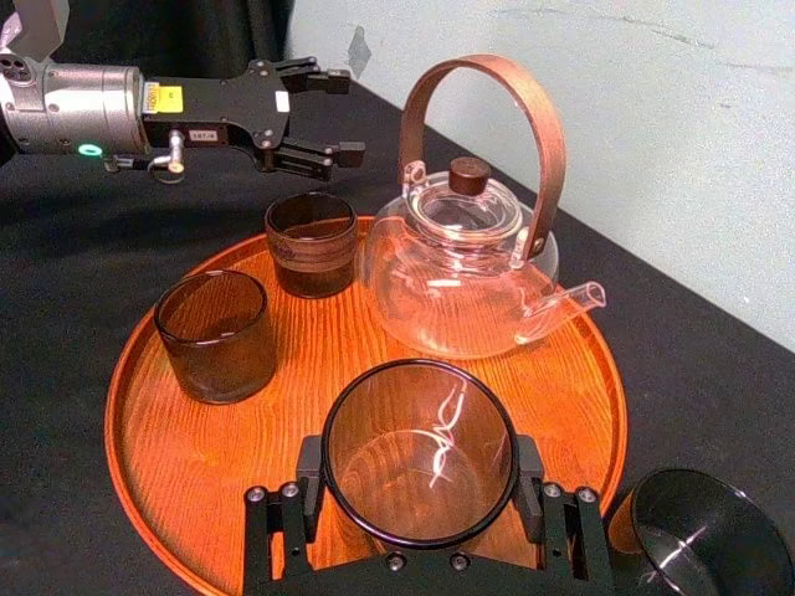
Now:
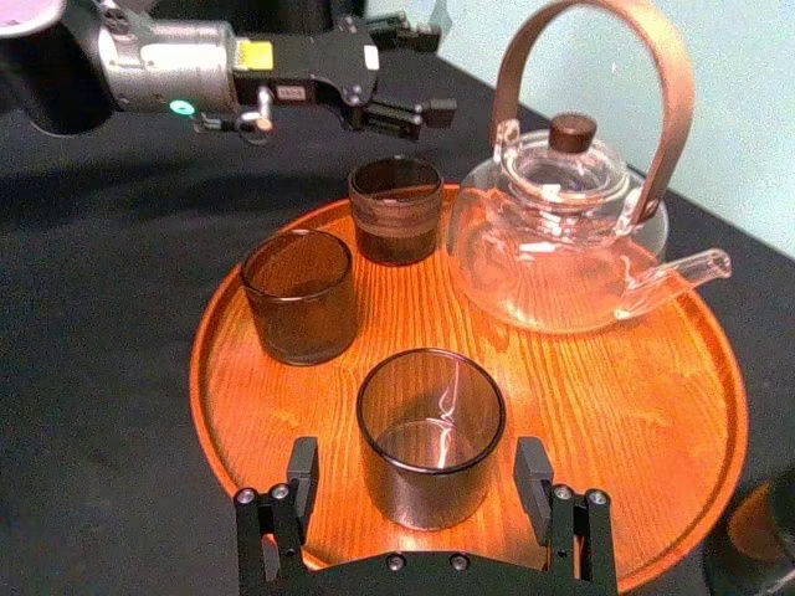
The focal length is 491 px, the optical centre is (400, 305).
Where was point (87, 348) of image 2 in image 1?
out of view
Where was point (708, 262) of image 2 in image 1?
[587, 293]
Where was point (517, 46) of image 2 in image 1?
[416, 97]
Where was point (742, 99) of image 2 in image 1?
[622, 139]
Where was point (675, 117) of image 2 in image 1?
[549, 169]
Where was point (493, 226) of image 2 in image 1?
[403, 263]
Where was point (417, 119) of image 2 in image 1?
[328, 161]
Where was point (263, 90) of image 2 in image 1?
[175, 134]
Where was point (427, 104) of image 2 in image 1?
[337, 147]
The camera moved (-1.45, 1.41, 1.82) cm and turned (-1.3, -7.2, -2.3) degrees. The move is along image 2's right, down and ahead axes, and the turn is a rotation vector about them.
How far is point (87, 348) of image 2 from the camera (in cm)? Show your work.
Match in image 1: out of view, so can't triangulate
Estimated depth ≈ 32.3 cm
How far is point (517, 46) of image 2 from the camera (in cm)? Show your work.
Match in image 1: (416, 97)
Lens distortion: small
Without the rotation = (416, 97) rotated by (1.3, 7.2, 2.3) degrees = (488, 83)
Disparity in y = 83 - 46 = 37 px
Pixels from centre = 83 - 305 = -222 px
Depth = (focal length × move down - pixels from centre × move ahead) / disparity = (491 × 1.41 - (-222) × 1.82) / 37 = (692.31 - (-404.04)) / 37 = 1096.35 / 37 = 29.6 cm
